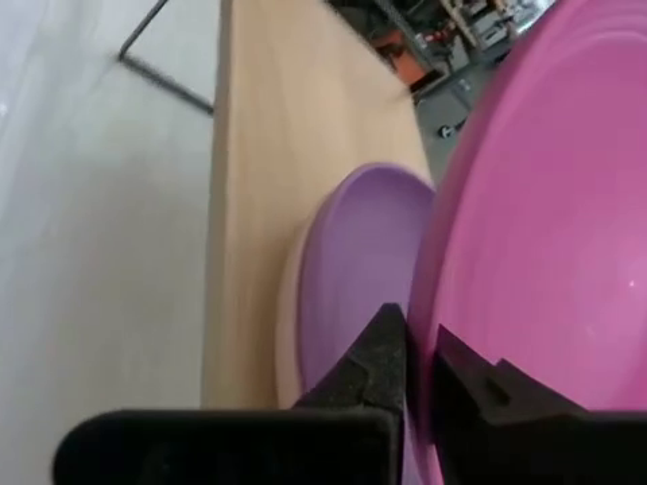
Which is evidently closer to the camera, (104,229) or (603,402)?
(603,402)

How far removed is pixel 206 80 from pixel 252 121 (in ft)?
0.786

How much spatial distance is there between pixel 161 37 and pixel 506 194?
1.200ft

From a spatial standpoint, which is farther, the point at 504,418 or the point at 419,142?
the point at 419,142

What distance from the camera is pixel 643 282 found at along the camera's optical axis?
0.517 ft

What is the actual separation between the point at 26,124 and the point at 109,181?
0.054 meters

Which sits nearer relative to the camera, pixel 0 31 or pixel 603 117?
pixel 603 117

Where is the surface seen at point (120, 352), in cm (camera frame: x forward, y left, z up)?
(26.6, 11.9, -6.5)

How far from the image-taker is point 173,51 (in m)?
0.388

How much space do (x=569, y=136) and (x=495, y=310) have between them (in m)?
0.056

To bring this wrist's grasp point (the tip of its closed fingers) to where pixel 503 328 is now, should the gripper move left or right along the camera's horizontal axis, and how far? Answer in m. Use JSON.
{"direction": "right", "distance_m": 0.034}

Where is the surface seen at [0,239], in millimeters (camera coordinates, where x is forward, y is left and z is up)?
(242, 169, 2)

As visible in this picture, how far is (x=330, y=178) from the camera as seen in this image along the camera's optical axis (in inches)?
9.06

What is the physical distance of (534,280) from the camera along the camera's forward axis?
12.9 cm

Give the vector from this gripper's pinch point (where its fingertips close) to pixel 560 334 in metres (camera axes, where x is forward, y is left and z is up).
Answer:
(0.032, -0.060, -0.012)

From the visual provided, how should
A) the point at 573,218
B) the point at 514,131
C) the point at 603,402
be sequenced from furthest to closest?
1. the point at 603,402
2. the point at 573,218
3. the point at 514,131

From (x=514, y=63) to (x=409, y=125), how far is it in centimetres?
26.5

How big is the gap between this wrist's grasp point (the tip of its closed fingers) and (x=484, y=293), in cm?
2.8

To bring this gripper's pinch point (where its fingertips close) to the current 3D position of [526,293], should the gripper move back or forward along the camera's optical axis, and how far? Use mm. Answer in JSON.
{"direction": "forward", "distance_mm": 21}

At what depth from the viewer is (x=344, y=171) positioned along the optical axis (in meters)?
0.243

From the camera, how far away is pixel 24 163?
265mm

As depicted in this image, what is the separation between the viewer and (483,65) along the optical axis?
9.859 feet

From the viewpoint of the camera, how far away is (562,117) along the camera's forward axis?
11.9 cm

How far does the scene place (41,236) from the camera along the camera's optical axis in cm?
25.7

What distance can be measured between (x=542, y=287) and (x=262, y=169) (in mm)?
120

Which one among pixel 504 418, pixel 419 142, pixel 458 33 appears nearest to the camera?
pixel 504 418

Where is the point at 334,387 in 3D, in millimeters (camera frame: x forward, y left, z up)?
(65, -2, -22)
